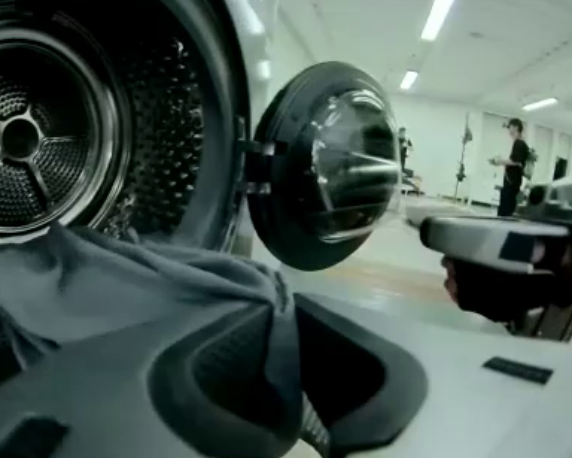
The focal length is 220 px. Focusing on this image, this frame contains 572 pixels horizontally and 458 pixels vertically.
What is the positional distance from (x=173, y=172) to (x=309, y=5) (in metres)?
3.27

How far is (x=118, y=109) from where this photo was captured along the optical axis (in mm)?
455

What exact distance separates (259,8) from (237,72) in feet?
0.41

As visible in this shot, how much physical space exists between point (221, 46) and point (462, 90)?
614.7cm

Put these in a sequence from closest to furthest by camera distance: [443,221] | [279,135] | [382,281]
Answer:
[443,221] < [279,135] < [382,281]

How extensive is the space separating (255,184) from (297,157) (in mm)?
81

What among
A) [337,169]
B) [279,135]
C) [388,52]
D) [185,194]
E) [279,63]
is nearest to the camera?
[279,135]

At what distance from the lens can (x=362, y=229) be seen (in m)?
0.51

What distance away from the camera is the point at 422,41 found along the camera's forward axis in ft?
8.00

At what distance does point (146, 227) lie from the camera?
50.2cm

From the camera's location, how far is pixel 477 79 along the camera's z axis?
3.08m

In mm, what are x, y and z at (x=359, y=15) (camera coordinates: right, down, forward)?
(1087, -2919, 2200)

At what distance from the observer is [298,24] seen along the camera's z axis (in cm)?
233.3

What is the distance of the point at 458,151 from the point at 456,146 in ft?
0.38

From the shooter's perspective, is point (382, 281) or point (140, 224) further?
point (382, 281)

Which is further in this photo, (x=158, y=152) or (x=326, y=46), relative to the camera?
(x=326, y=46)

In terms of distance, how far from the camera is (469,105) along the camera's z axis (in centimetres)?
410.0

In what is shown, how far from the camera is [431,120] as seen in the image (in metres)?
4.51

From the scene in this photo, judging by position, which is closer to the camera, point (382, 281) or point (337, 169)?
point (337, 169)

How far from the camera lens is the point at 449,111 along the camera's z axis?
14.110ft

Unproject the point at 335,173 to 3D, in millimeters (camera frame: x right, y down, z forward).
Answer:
(90, -97, 388)

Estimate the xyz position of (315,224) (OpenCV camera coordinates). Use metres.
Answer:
(0.054, -0.008, 0.417)

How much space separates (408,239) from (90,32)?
2.74 m
